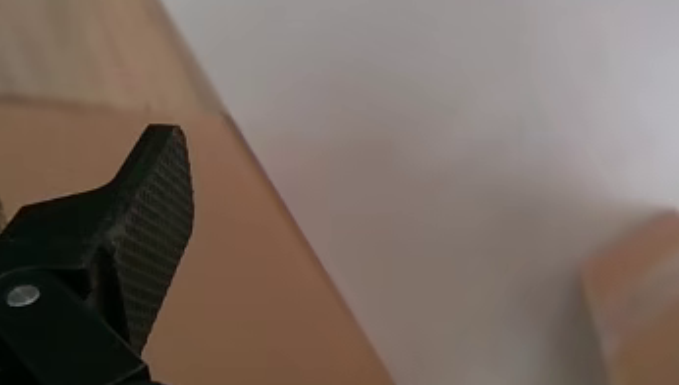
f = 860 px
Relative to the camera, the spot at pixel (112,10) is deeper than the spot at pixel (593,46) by 6.0 centimetres.
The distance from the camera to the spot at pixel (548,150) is 34.9 centimetres.
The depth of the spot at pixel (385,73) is 35.8 centimetres.
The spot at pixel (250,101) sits 37.3 centimetres from the camera.
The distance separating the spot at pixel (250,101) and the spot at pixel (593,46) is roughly 14.7 centimetres.
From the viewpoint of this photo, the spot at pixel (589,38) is 33.8 centimetres away.
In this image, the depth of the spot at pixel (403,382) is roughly 38.0 centimetres.
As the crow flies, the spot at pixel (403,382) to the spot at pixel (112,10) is 21.3 centimetres.
